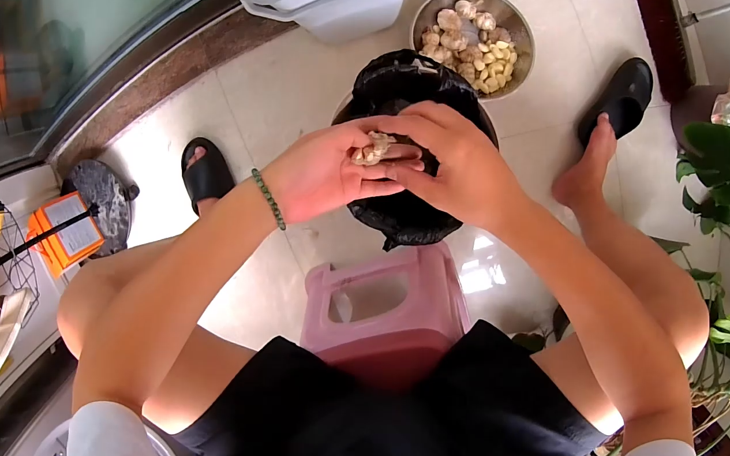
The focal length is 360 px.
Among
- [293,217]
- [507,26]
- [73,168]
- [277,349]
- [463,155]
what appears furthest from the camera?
[73,168]

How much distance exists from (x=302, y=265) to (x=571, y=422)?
2.101ft

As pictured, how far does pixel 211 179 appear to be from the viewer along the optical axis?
71.0 cm

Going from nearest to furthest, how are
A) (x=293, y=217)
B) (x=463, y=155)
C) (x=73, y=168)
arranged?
(x=463, y=155), (x=293, y=217), (x=73, y=168)

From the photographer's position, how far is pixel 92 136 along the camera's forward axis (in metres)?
0.721

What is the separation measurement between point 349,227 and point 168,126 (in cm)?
49.6

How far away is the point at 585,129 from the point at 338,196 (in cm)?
60.9

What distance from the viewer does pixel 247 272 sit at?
81.9cm

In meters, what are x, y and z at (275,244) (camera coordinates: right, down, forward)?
(-0.203, 0.034, 0.788)

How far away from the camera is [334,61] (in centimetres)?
67.2

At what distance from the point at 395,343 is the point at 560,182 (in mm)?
505

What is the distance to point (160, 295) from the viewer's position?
0.886 feet

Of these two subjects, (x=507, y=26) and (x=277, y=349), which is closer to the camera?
(x=277, y=349)

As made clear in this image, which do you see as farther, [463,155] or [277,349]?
[277,349]

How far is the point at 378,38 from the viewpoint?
0.652 meters

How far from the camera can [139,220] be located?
808 millimetres

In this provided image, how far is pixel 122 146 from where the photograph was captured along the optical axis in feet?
2.437

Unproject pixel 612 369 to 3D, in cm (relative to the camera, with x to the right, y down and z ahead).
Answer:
(22.8, 11.8, 24.6)

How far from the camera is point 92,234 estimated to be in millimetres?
736

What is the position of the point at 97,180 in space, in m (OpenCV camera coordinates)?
(-0.693, -0.156, 0.732)

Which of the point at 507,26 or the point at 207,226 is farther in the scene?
the point at 507,26

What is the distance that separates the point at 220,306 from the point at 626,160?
1108 mm

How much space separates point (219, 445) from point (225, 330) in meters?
0.627
